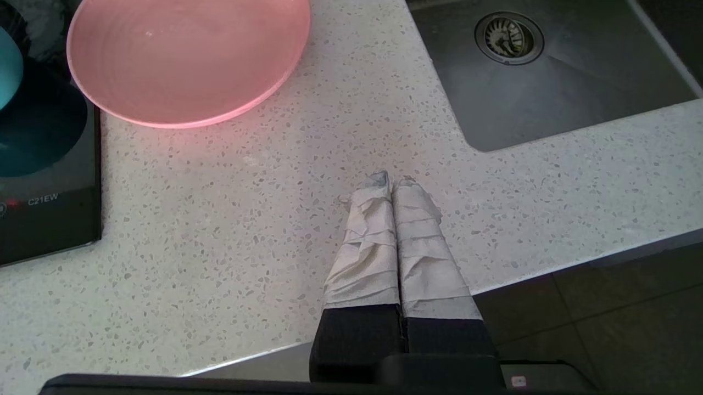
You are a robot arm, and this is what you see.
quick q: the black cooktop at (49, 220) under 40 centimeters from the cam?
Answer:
yes
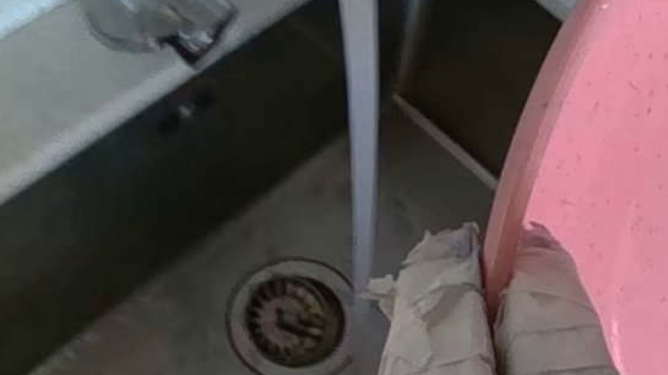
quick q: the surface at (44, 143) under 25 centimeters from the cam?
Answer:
no
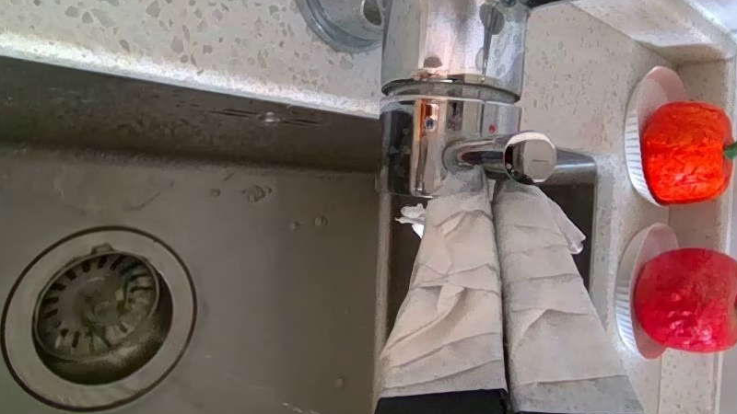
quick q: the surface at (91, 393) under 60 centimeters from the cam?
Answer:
yes
